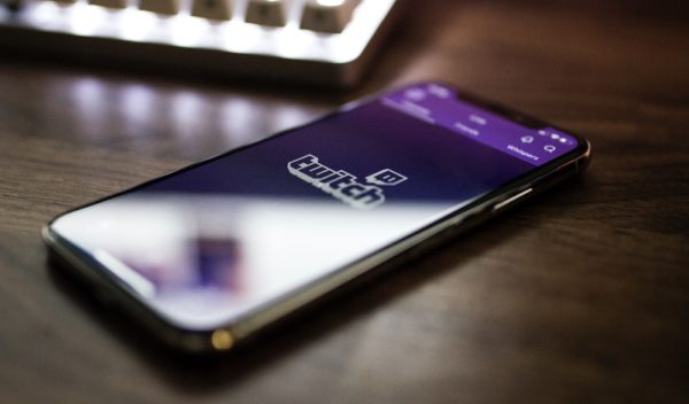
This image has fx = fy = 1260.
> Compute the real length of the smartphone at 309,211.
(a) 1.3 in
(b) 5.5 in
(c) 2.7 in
b
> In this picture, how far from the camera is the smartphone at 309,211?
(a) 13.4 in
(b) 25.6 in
a
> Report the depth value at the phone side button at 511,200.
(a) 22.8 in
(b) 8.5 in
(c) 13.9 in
c
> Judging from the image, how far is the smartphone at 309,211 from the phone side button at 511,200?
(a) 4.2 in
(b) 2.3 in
b
